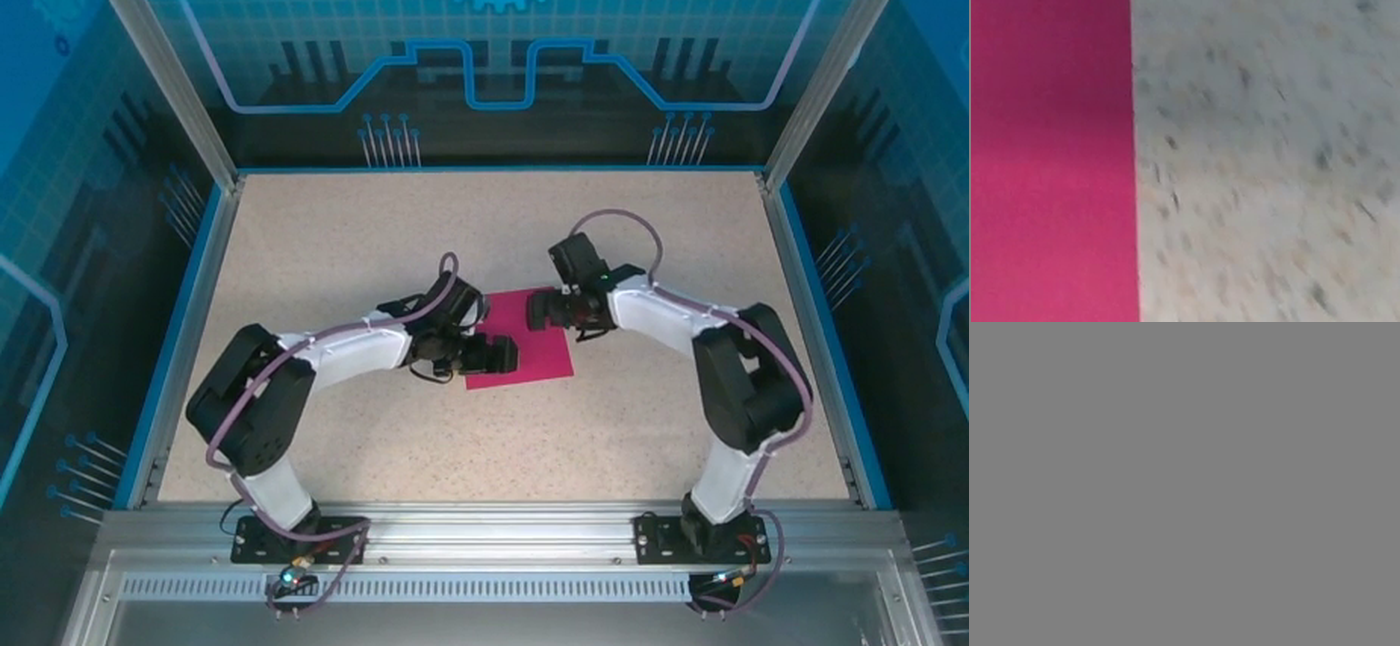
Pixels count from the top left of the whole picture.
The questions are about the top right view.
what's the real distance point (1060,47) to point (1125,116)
Around 0.9 inches
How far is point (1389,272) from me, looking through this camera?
Around 6.0 inches
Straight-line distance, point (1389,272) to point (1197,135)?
Around 2.1 inches
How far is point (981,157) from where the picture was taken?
Around 5.9 inches
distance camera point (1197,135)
Around 5.8 inches
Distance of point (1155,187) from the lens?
Around 5.9 inches
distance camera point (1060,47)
Around 5.7 inches
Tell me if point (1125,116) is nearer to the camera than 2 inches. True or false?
False
